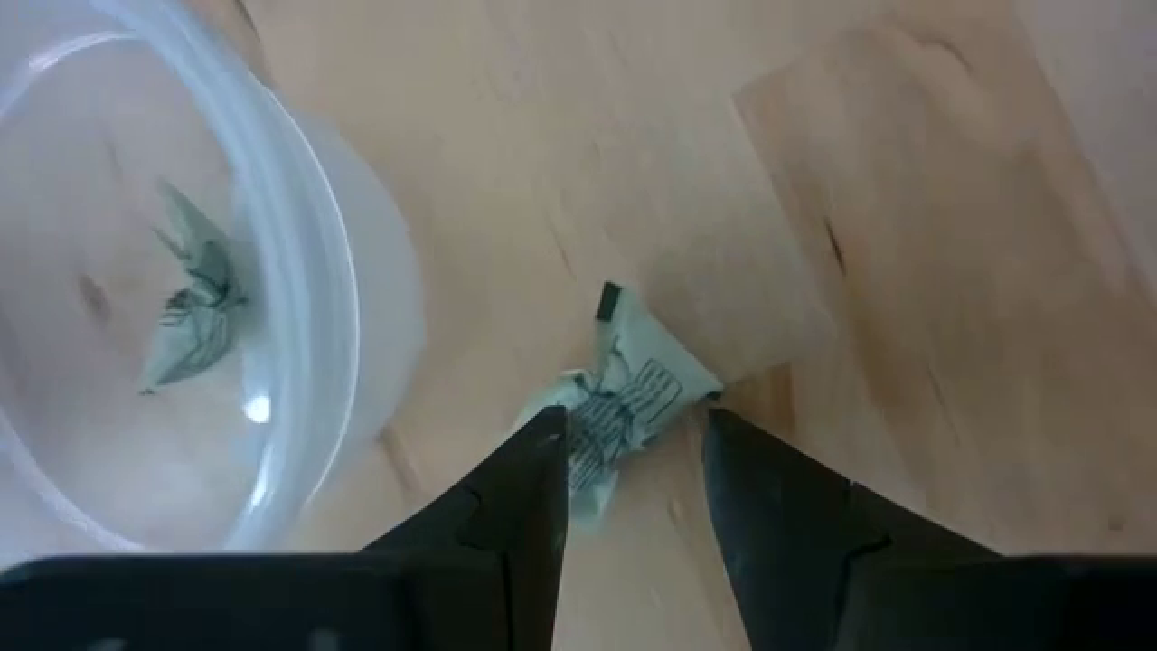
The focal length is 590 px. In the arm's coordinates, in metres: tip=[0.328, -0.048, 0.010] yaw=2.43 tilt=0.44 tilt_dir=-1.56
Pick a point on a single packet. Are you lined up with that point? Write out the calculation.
Single packet: pixel (617, 402)
Spot straight below the gripper: (638, 431)
Error right in the picture ≈ -0.003 m
Error up in the picture ≈ 0.005 m
Picture right, in the arm's axes = (cos(yaw), sin(yaw)) = (cos(2.43), sin(2.43)) = (-0.757, 0.653)
Picture up, in the arm's axes = (-sin(yaw), cos(yaw)) = (-0.653, -0.757)
Move = error right × picture right + error up × picture up = -0.003 × (-0.757, 0.653) + 0.005 × (-0.653, -0.757) = (-0.001, -0.006) m
New position = tip + move = (0.328, -0.048) + (-0.001, -0.006) = (0.327, -0.054) m
Length of the move = √((-0.001)² + (-0.006)²) = 0.006 m
Lined up (within 0.02 m)? 0.006 < 0.02, so yes
